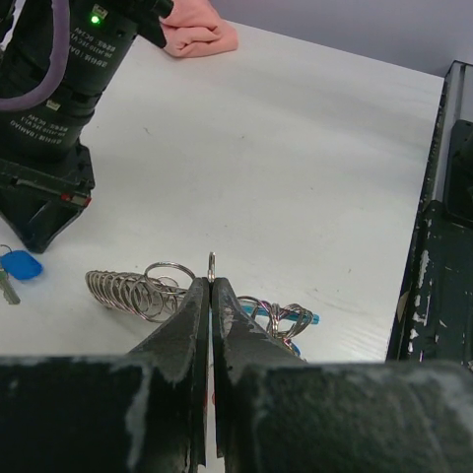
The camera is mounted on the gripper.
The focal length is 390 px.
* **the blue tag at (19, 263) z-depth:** 29.6cm
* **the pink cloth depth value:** 56.4cm
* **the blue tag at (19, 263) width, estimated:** 2.7cm
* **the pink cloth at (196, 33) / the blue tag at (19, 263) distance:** 43.4cm
